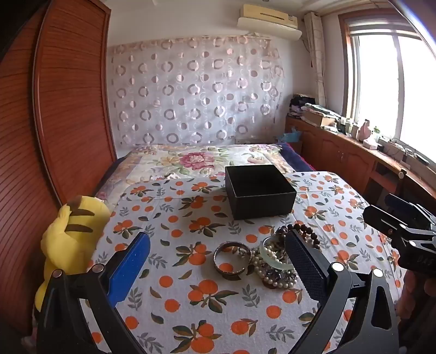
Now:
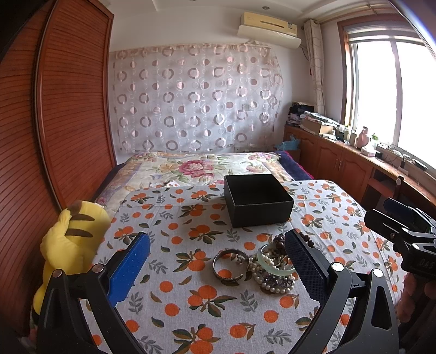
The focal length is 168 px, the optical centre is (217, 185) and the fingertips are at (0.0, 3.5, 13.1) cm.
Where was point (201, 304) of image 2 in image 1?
[202, 299]
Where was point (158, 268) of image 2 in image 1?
[158, 262]
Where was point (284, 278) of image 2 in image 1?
[287, 272]
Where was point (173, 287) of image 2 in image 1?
[173, 282]
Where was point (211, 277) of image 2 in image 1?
[212, 271]
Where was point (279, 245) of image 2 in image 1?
[282, 238]
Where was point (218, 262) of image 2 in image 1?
[219, 255]
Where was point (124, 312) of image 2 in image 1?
[124, 309]
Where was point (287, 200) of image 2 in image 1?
[289, 191]
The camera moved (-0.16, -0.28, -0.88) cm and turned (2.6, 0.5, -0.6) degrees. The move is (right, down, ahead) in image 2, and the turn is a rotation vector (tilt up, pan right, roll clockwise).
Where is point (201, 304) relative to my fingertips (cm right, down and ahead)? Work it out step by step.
Match in image 1: (202, 299)
Lens distortion: too large to triangulate
Estimated depth ≈ 18.9 cm
Right of the camera ≈ -2.3 cm
Down from the camera ≈ 16.5 cm
From the fingertips = (right, down, depth) - fingertips = (-2.3, 16.5, 18.9) - (0.0, 3.5, 13.1) = (-2.3, 13.0, 5.8) cm
Would the fingertips close on that exact spot? no
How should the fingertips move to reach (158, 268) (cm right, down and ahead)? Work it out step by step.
Match in image 1: (158, 262)
Lens distortion: too large to triangulate
Estimated depth ≈ 24.0 cm
Right of the camera ≈ -9.7 cm
Down from the camera ≈ 13.6 cm
From the fingertips = (right, down, depth) - fingertips = (-9.7, 13.6, 24.0) - (0.0, 3.5, 13.1) = (-9.7, 10.1, 10.9) cm
Would the fingertips close on that exact spot? no
